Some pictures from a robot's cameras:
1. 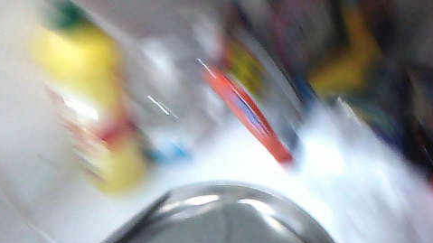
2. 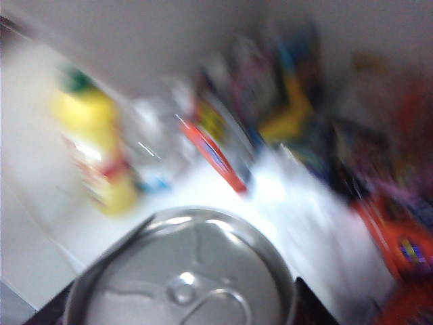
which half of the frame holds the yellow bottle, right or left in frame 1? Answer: left
